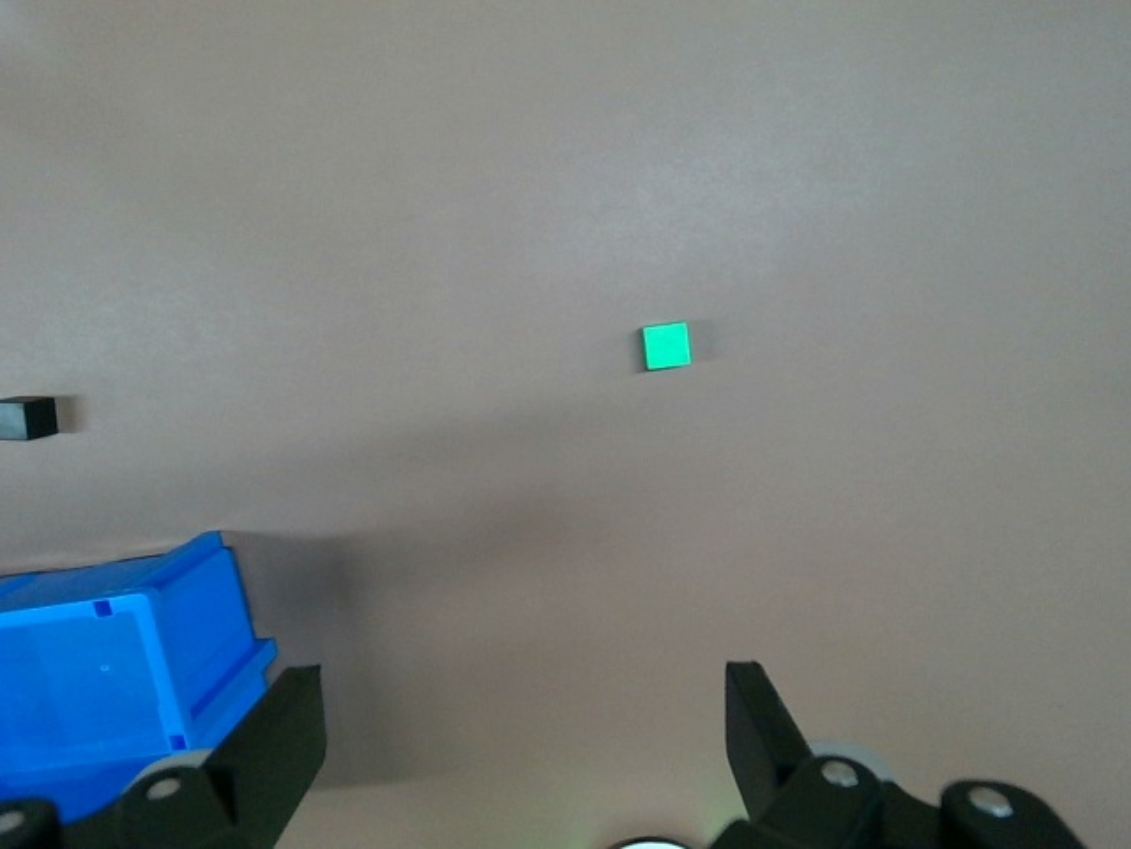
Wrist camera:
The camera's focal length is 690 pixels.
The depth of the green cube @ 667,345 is 563 mm.
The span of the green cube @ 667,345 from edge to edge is 39 mm.
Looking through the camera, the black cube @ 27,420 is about 599 mm away.
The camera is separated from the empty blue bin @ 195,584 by 579 mm.
